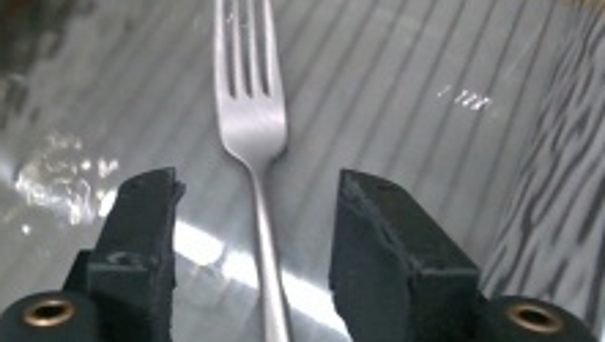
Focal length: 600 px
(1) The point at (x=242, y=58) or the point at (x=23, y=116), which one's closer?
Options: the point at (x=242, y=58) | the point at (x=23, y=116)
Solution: the point at (x=23, y=116)
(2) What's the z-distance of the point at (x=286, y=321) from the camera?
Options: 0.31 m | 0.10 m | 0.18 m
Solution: 0.18 m
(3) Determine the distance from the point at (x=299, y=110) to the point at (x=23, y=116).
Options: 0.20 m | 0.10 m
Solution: 0.10 m
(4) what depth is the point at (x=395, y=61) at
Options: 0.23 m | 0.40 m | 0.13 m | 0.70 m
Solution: 0.23 m
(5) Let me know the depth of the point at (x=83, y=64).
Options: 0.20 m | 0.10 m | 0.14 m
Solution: 0.20 m
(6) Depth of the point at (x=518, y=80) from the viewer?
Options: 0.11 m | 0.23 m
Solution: 0.23 m
